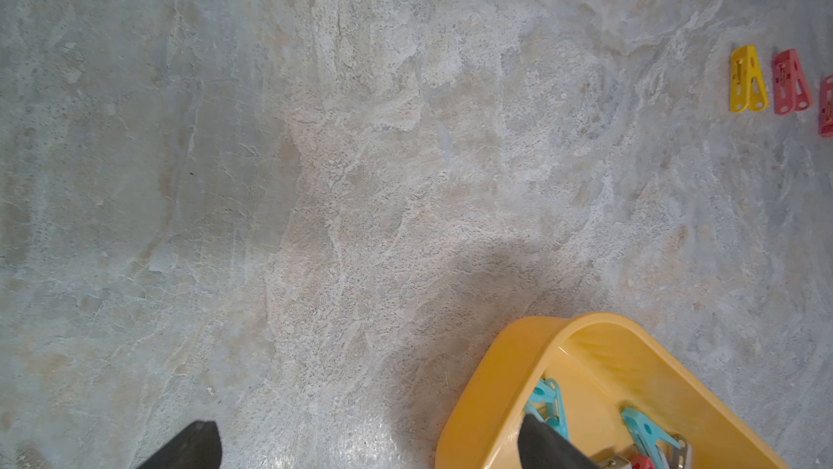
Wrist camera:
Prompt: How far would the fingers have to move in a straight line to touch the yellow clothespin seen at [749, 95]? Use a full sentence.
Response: The yellow clothespin seen at [749, 95] is located 17.4 in from the end effector's fingertips.

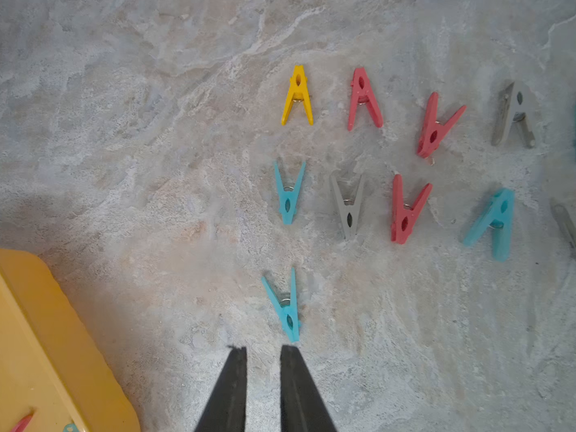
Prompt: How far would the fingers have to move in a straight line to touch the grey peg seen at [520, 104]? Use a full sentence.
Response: The grey peg seen at [520, 104] is located 11.7 in from the end effector's fingertips.

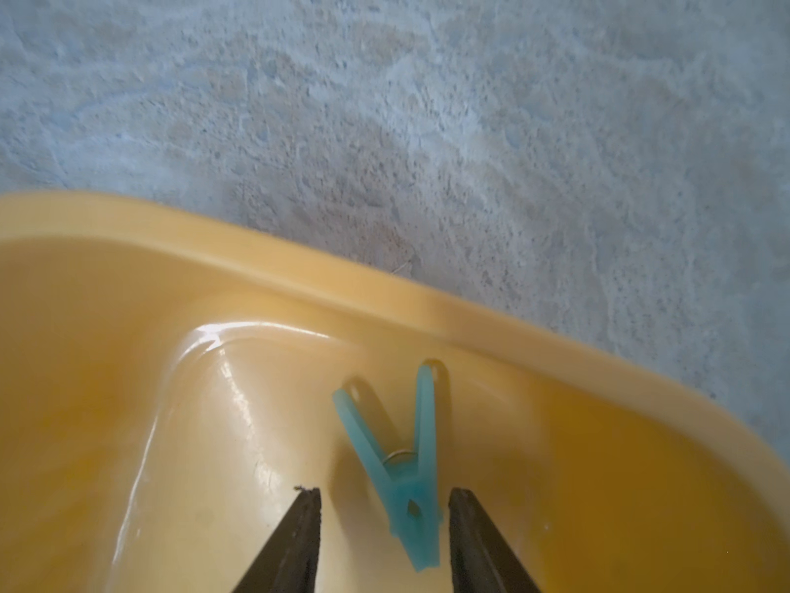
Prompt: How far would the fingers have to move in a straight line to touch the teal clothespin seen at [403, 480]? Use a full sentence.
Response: The teal clothespin seen at [403, 480] is located 0.4 in from the end effector's fingertips.

